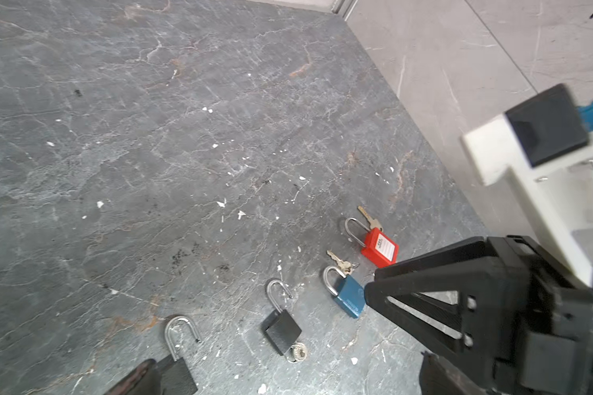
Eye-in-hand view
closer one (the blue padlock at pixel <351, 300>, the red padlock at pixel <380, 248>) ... The blue padlock.
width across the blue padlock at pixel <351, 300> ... 4 cm.
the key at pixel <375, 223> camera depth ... 41 cm.
